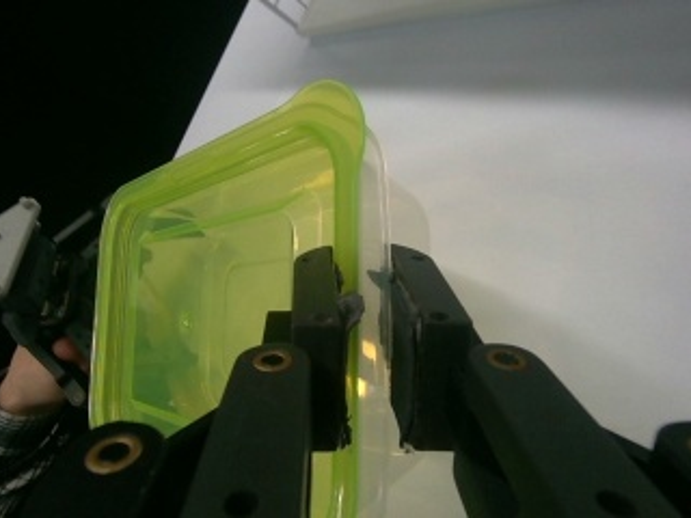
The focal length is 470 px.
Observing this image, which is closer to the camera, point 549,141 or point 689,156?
point 689,156

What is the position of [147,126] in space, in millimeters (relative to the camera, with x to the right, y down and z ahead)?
(-474, -319, 1098)

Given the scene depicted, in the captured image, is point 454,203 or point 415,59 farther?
point 415,59

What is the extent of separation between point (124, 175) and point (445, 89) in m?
1.06

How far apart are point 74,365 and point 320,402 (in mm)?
261

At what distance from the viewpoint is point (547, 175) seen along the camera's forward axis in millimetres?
174

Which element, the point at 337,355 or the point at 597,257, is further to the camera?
the point at 597,257

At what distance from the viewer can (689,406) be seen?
0.405 feet

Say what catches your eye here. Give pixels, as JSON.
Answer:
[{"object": "yellow-green container", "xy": [219, 283]}]

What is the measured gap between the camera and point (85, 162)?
3.440ft

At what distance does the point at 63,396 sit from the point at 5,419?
0.05m

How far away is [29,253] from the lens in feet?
0.89

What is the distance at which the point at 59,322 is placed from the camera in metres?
0.28

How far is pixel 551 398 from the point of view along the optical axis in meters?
0.06

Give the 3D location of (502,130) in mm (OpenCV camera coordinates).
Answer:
(64, -53, 196)

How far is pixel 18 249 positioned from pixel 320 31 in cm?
23.9

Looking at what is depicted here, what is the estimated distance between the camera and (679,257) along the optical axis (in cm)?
13.6

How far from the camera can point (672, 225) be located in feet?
0.46
